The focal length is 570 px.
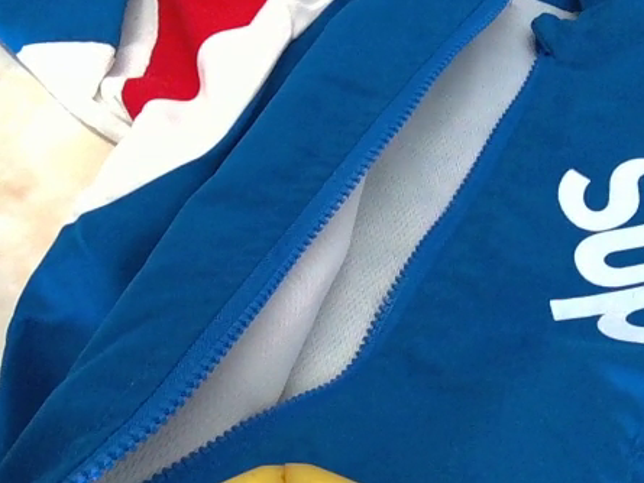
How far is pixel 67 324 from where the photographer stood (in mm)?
193

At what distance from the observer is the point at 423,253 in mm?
232

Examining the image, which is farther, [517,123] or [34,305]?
[517,123]

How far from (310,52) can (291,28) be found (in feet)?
0.109

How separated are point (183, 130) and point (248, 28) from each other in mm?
67

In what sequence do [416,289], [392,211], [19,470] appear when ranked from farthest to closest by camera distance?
[392,211] → [416,289] → [19,470]

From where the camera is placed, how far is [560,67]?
28.1 centimetres

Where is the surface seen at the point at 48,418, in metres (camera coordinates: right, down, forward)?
(-0.065, 0.042, 0.128)

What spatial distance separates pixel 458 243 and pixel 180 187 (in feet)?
0.369

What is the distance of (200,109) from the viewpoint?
0.248m

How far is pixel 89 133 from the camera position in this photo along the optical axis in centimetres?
29.3

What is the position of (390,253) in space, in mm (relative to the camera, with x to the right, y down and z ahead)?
(27, 5, 234)

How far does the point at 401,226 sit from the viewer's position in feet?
0.790

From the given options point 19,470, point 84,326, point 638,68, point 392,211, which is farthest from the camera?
point 638,68

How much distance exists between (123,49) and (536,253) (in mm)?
224

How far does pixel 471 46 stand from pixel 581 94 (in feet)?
0.183

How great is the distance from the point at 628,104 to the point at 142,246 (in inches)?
8.53

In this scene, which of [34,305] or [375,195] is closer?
[34,305]

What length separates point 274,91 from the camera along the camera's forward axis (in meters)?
0.246

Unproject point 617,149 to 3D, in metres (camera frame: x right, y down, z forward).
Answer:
(0.123, -0.038, 0.250)

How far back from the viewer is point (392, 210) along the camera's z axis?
0.244 meters

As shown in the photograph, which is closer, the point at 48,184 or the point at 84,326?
the point at 84,326

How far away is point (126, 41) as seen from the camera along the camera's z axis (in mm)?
299
